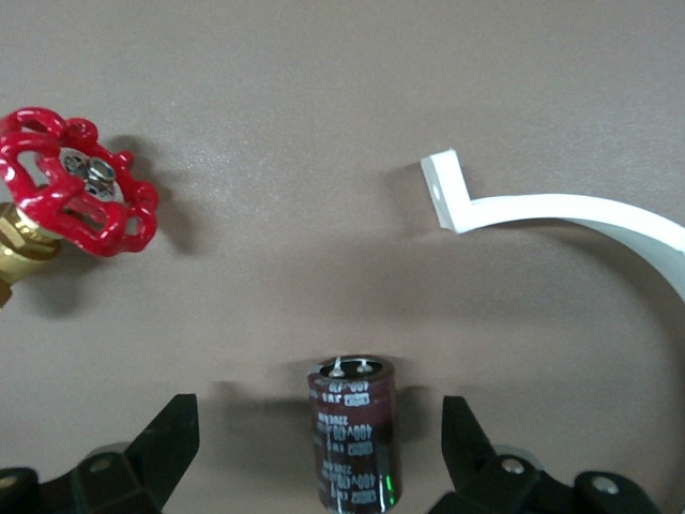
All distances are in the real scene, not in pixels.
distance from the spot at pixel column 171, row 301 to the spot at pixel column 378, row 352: 81 millimeters
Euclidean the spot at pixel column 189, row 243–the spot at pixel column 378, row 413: 92 millimeters
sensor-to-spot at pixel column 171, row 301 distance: 158 millimeters
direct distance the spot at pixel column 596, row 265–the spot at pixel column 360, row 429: 103 millimeters
